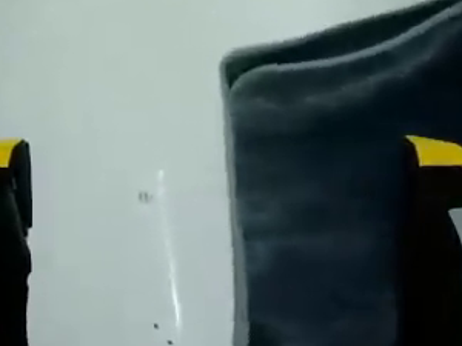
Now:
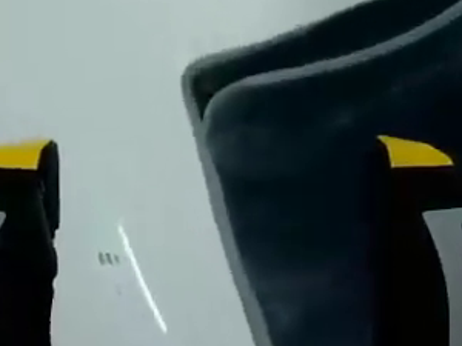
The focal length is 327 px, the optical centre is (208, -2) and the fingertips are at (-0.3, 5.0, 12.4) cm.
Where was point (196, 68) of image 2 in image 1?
[230, 57]
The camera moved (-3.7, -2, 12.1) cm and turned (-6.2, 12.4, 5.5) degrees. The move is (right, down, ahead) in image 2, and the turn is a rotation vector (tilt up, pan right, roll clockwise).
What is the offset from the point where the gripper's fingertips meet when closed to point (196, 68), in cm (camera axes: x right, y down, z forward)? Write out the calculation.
Same point in image 1: (230, 57)
Lens distortion: small
Corrected for the turn = (230, 57) rotated by (6.2, -12.4, -5.5) degrees = (163, 22)
Shift in y = 22 - 68 = -46 px
Pixels from centre = 22 - (-2) = 24 px
Depth = (focal length * move down - pixels from centre * move ahead) / shift = (327 * (-2) - 24 * 12.1) / (-46) = (-654 - 290.4) / (-46) = -944.4 / (-46) = 20.5 cm
Right of the camera = (x - centre x) * depth / focal length = (196 - 208) * 20.5 / 327 = -0.8 cm
Down from the camera = (y - centre y) * depth / focal length = (68 - (-2)) * 20.5 / 327 = 4.4 cm
From the fingertips = (right, down, depth) - fingertips = (-0.8, 4.4, 20.5) - (-0.3, 5.0, 12.4) = (-0.5, -0.6, 8.1) cm
Between the fingers? no
